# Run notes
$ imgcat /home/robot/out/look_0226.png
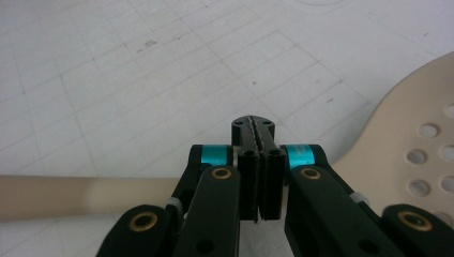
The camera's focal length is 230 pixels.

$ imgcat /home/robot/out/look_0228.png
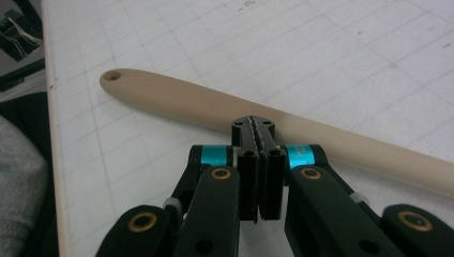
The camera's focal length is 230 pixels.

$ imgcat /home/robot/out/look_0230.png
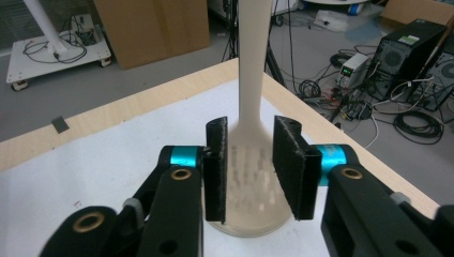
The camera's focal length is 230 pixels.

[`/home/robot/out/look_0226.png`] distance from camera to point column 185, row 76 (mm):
148
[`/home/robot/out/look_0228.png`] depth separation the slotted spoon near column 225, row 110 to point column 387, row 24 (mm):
37
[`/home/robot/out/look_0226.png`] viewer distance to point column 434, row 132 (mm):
90
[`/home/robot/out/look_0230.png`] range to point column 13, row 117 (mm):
1410
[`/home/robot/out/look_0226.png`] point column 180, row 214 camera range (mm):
65
